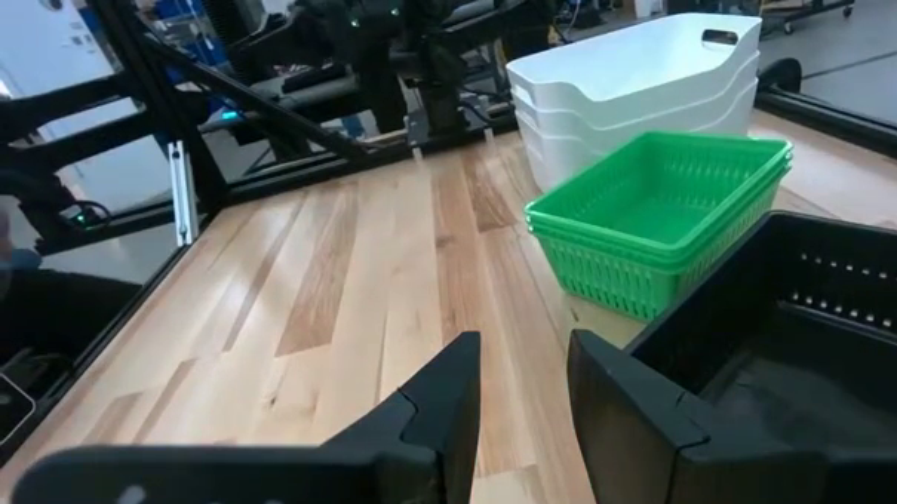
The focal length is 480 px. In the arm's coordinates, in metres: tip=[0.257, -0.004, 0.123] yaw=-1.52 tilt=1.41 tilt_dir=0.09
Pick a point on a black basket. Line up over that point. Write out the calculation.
Black basket: pixel (802, 341)
Spot straight below the gripper: below the picture
Gap right in the picture ≈ 0.144 m
Gap up in the picture ≈ 0.125 m
Picture right, in the arm's axes = (cos(yaw), sin(yaw)) = (cos(-1.52), sin(-1.52)) = (0.051, -0.999)
Picture up, in the arm's axes = (-sin(yaw), cos(yaw)) = (0.999, 0.051)
Move = gap right · picture right + gap up · picture up = 0.144 · (0.051, -0.999) + 0.125 · (0.999, 0.051) = (0.132, -0.137) m
Target = tip + move = (0.257, -0.004) + (0.132, -0.137) = (0.389, -0.141) m
Distance to move = √(0.132² + (-0.137)²) = 0.190 m
Lined up to begin with (within 0.02 m)? 0.190 ≥ 0.02, so no
